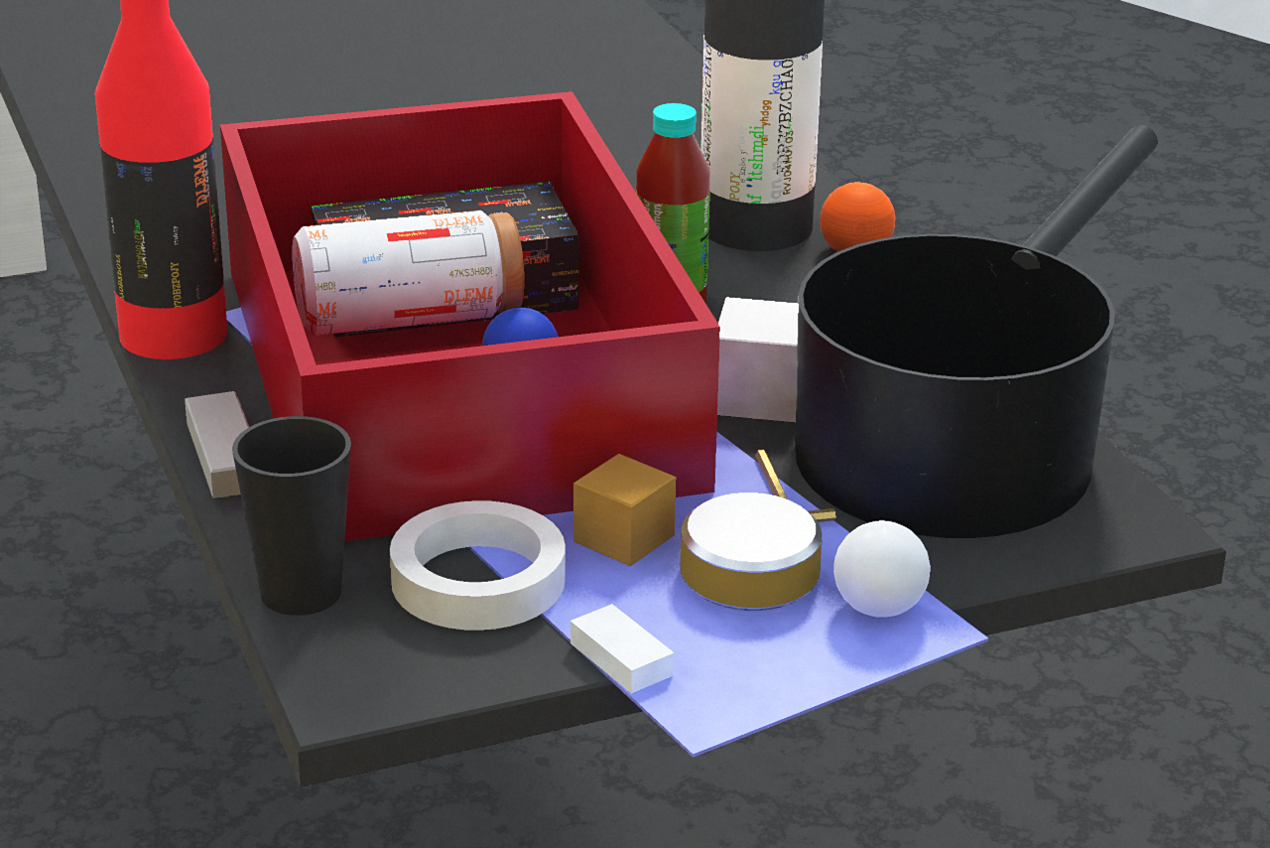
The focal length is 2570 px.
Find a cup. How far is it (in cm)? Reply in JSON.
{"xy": [295, 509], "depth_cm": 148.1}
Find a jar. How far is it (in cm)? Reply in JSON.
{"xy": [407, 271], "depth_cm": 171.2}
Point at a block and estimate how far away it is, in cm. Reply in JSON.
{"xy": [758, 359], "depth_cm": 171.0}
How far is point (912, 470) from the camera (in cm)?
158.9
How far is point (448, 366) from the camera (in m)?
1.55
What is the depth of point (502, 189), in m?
1.89
